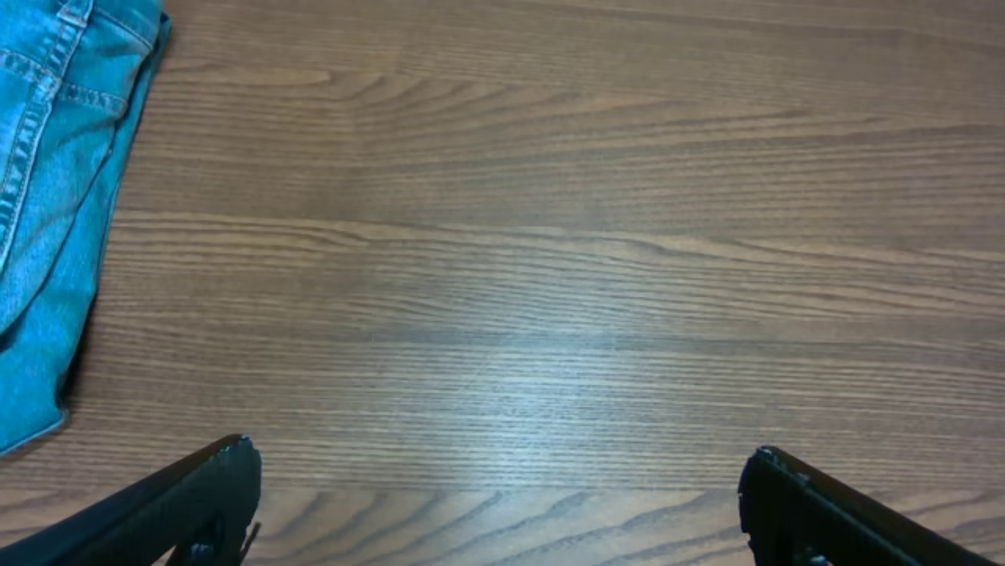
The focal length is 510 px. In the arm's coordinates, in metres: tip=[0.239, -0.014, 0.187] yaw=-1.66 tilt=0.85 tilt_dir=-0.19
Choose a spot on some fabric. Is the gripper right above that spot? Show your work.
Fabric: pixel (82, 46)
Where the gripper would land: (458, 483)
Error right in the picture ≈ -0.231 m
Error up in the picture ≈ 0.234 m
Picture right, in the arm's axes = (cos(yaw), sin(yaw)) = (cos(-1.66), sin(-1.66)) = (-0.089, -0.996)
Picture up, in the arm's axes = (-sin(yaw), cos(yaw)) = (0.996, -0.089)
Move = error right × picture right + error up × picture up = -0.231 × (-0.089, -0.996) + 0.234 × (0.996, -0.089) = (0.254, 0.209) m
Goal = tip + move = (0.239, -0.014) + (0.254, 0.209) = (0.493, 0.195) m
Length of the move = √(0.254² + 0.209²) = 0.329 m
Lined up (within 0.02 m)? 0.329 ≥ 0.02, so no
